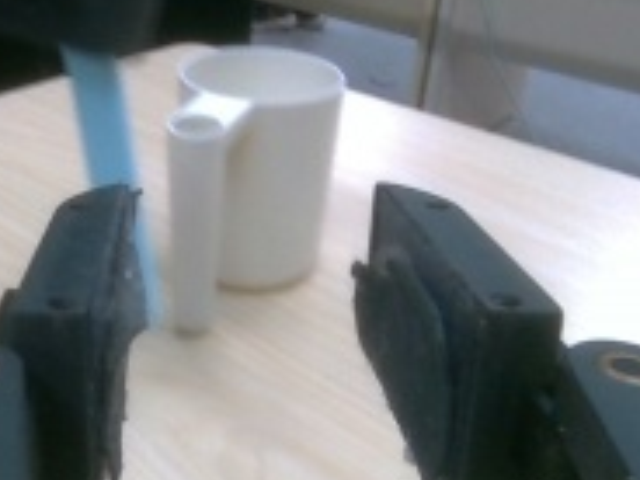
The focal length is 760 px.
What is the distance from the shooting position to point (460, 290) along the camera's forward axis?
0.257 ft

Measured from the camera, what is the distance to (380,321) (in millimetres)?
95

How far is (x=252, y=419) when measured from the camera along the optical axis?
0.956 ft

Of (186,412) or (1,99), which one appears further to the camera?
(1,99)

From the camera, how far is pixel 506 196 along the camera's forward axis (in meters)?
0.472

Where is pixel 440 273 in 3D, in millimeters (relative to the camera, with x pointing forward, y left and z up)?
(83, -12, -3)

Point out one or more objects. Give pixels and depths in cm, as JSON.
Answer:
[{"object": "stick", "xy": [99, 120], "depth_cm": 16.8}]

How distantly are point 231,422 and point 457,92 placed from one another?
5.004 feet

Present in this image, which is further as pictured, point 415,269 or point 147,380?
point 147,380

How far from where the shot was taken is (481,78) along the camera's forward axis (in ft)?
5.527

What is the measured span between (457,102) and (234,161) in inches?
58.36

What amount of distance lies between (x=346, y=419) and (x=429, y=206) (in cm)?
21.5

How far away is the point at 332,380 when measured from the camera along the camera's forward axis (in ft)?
1.033

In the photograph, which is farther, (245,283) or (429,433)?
(245,283)

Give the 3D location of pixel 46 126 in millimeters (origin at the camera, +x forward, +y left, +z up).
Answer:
(489, 185, 77)

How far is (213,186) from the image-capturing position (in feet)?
0.953

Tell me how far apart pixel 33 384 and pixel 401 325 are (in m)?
0.042

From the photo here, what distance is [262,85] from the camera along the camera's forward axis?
14.64 inches
